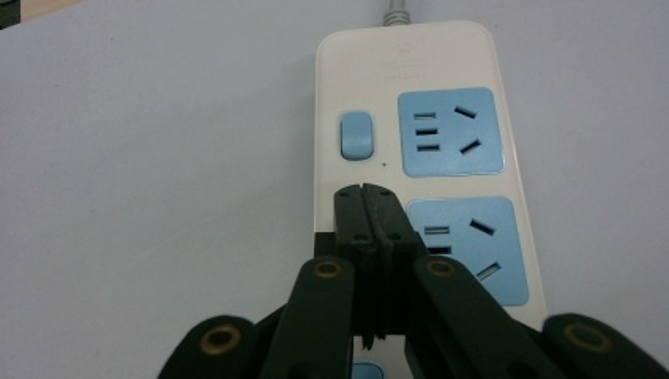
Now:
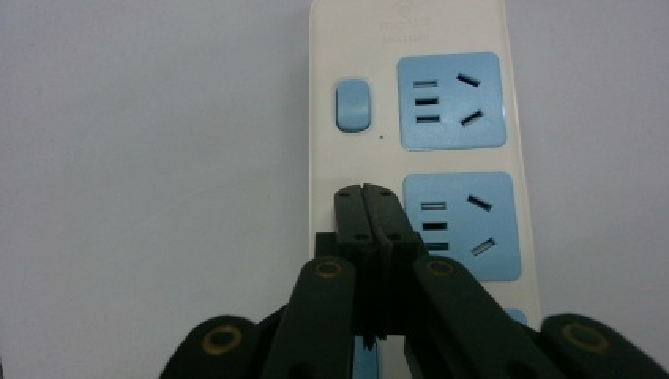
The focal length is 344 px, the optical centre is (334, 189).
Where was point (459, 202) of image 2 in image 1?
[462, 227]
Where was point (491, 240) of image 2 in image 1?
[496, 264]
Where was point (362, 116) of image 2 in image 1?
[365, 145]
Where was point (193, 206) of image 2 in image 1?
[196, 235]
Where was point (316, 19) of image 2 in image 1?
[322, 59]
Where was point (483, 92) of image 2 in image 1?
[480, 123]
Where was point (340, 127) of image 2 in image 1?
[344, 155]
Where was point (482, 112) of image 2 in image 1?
[479, 142]
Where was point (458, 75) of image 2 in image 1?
[455, 108]
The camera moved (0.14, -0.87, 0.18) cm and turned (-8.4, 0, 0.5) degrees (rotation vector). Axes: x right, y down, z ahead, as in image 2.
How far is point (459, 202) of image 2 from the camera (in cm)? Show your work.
In image 1: (462, 227)
Lens distortion: small
With the camera's turn undone = (462, 227) rotated by (8.4, 0, -0.5) degrees = (461, 175)
Parallax in y = 175 - 202 = -27 px
Pixels from centre = 175 - 189 = -14 px
Depth = (focal length · move down - pixels from centre · move ahead) / parallax = (344 · (-0.87) - (-14) · 0.18) / (-27) = (-299.28 - (-2.52)) / (-27) = -296.76 / (-27) = 11.0 cm
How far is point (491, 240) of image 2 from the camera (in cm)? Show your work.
In image 1: (496, 264)
Lens distortion: small
With the camera's turn undone = (496, 264) rotated by (8.4, 0, -0.5) degrees = (493, 211)
Parallax in y = 211 - 240 = -29 px
Pixels from centre = 211 - 189 = 22 px
Depth = (focal length · move down - pixels from centre · move ahead) / parallax = (344 · (-0.87) - 22 · 0.18) / (-29) = (-299.28 - 3.96) / (-29) = -303.24 / (-29) = 10.5 cm
